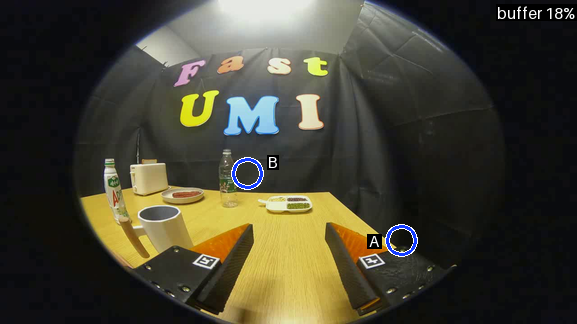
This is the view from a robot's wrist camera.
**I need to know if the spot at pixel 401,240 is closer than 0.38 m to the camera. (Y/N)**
N

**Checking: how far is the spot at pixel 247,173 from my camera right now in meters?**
0.833

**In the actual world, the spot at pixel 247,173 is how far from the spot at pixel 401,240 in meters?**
0.950

